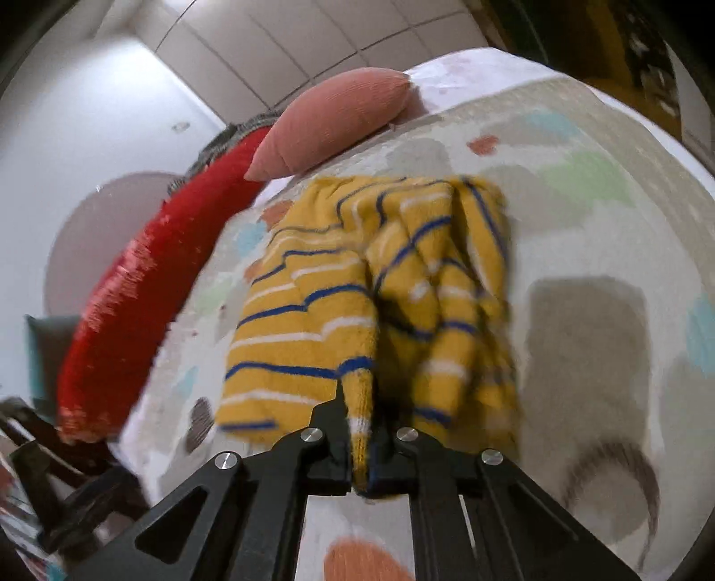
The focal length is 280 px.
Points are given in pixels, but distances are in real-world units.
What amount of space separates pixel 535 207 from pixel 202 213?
0.731 meters

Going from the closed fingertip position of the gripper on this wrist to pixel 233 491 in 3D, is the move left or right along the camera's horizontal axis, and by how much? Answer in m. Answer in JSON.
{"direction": "left", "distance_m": 0.032}

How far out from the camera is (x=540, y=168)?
188 mm

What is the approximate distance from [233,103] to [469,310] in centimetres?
254.1

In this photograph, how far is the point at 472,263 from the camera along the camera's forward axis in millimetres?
156

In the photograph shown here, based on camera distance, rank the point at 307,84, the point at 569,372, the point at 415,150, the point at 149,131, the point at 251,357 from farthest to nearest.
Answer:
1. the point at 307,84
2. the point at 149,131
3. the point at 415,150
4. the point at 251,357
5. the point at 569,372

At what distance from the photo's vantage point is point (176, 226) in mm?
574

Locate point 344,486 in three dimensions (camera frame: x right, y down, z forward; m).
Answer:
(-0.002, 0.051, 0.067)

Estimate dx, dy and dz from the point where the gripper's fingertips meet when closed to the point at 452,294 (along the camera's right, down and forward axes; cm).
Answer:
(5.0, -4.3, 0.6)

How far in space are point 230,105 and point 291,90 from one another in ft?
1.888

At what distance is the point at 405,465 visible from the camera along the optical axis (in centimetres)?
7.0

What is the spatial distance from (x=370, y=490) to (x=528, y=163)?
0.289 meters

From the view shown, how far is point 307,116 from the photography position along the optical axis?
447mm

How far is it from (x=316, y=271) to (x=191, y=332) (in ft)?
1.374

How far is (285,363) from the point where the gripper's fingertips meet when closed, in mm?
39

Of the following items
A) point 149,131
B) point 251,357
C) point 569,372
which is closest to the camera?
point 569,372

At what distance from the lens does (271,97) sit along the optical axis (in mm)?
1643

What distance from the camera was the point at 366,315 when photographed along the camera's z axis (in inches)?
4.68

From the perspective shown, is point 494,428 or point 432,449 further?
point 494,428

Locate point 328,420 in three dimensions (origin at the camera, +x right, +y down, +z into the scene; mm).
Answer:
(-8, 40, 91)

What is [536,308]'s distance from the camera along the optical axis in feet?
0.459

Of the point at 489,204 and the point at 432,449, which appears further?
the point at 489,204

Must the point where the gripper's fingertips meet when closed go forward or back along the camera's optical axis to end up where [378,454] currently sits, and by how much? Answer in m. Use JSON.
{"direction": "back", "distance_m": 0.055}

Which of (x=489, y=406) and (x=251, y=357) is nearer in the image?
(x=489, y=406)

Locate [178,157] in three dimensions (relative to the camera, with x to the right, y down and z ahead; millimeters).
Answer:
(-1255, -1086, 1474)

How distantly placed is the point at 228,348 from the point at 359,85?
0.493 metres

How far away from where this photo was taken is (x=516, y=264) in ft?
0.534
